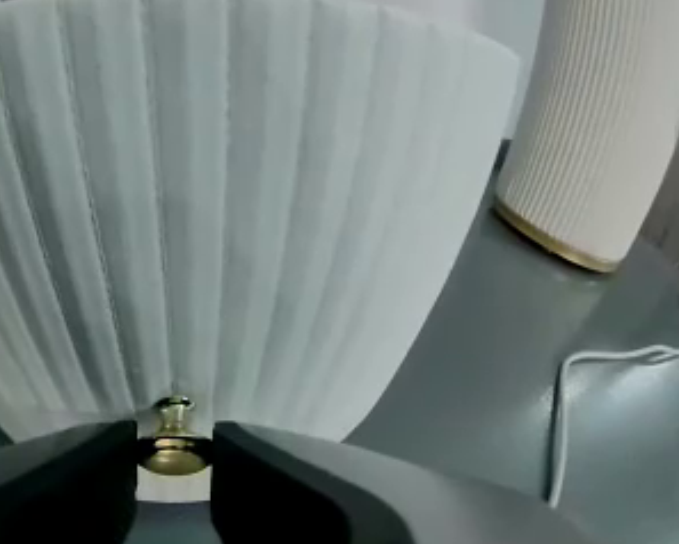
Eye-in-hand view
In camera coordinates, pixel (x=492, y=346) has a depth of 40.8 cm.
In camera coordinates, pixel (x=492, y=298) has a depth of 47.0 cm.
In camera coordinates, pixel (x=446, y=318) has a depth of 41.6 cm.
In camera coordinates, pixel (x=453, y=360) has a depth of 37.5 cm.
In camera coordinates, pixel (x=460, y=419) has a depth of 32.8 cm.
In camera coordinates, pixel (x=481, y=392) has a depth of 35.8 cm.
